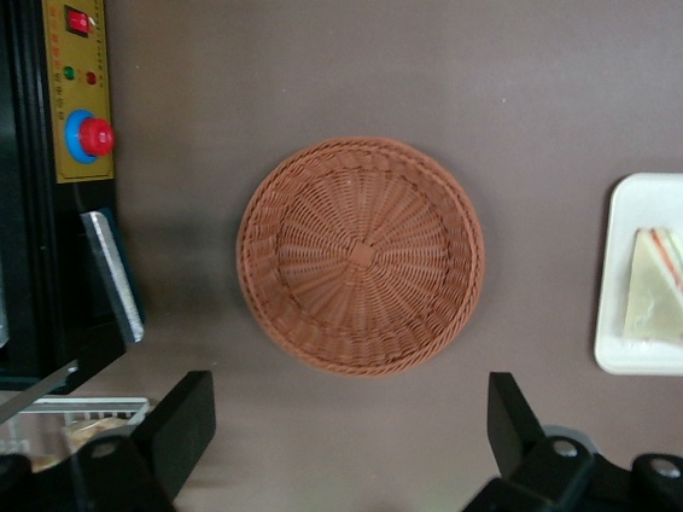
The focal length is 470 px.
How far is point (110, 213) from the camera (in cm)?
56.6
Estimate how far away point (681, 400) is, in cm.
63.6
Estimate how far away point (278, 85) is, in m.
0.57
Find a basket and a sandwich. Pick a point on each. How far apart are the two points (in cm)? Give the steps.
Basket: at (360, 256), depth: about 58.8 cm
Sandwich: at (672, 303), depth: about 60.6 cm
Gap in the image plane: about 41.1 cm
Depth gap = 60.6 - 58.8 = 1.8 cm
Total distance = sqrt(gap in the image plane^2 + depth gap^2) = sqrt(41.1^2 + 1.8^2) = 41.1 cm
